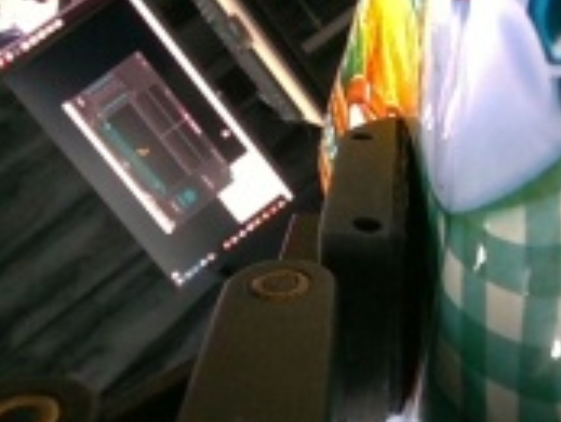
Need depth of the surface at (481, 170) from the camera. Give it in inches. Somewhere near 3.1 in.
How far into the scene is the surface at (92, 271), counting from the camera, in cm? Somewhere near 230.8 cm.
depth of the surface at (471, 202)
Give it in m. Around 0.082 m.
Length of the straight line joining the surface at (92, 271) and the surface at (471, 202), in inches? I'd say 90.8 in.
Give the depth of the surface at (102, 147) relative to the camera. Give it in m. Close to 1.770 m.
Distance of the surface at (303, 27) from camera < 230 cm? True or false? true
